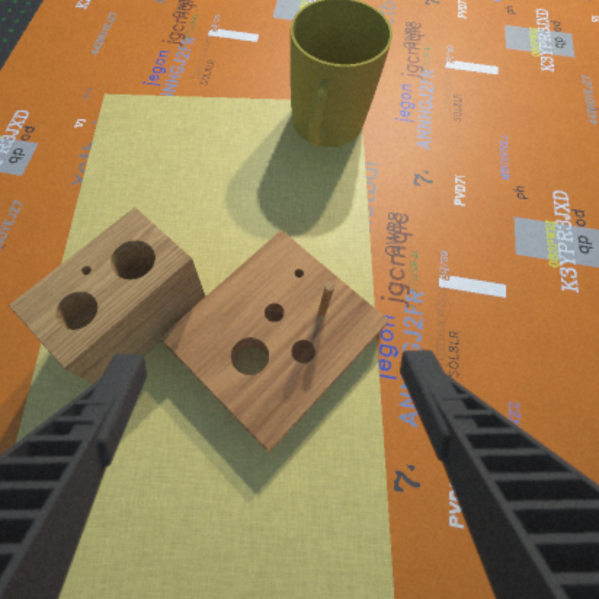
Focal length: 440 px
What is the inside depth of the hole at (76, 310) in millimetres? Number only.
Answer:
25
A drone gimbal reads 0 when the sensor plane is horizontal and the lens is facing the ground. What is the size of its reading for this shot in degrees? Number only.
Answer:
23
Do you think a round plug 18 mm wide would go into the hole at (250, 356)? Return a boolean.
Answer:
True
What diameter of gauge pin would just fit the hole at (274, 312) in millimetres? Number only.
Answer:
16
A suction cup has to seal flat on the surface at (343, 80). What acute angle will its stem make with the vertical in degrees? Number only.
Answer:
88
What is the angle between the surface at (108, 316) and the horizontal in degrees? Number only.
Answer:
1
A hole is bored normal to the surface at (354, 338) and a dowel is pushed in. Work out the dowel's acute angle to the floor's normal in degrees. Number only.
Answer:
0
